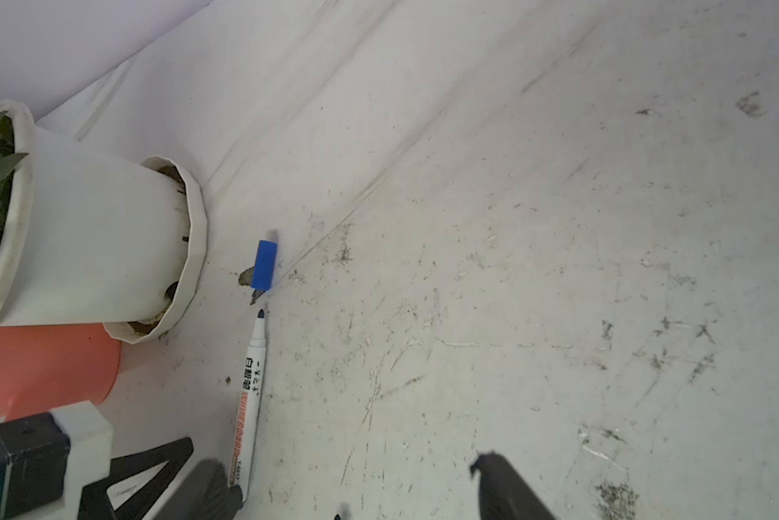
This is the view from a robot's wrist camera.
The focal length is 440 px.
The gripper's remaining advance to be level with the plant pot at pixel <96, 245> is 214 millimeters.
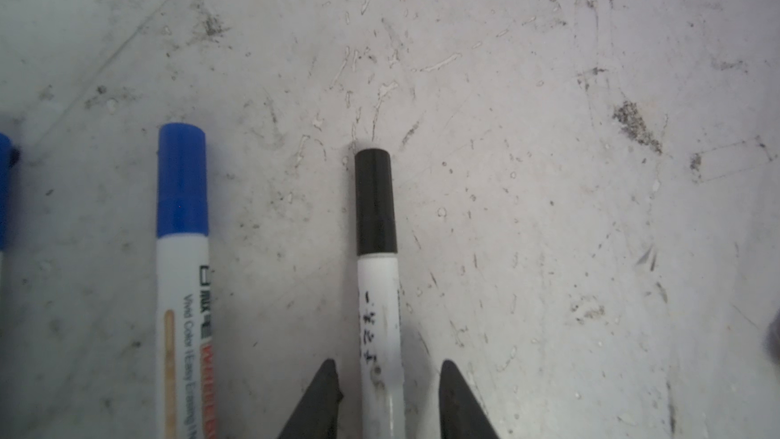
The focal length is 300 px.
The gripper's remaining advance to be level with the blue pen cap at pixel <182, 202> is 21 millimeters.
